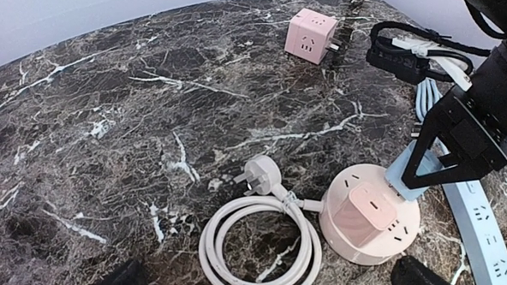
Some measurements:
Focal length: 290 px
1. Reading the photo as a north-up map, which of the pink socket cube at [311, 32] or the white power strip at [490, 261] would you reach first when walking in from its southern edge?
the white power strip
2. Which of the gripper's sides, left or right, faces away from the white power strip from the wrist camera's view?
left
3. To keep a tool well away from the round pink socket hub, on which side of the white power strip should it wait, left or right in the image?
right
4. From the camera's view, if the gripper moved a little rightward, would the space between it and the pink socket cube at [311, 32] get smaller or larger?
smaller
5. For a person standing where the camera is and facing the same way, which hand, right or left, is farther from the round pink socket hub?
left
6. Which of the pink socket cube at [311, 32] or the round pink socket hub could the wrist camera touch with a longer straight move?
the pink socket cube
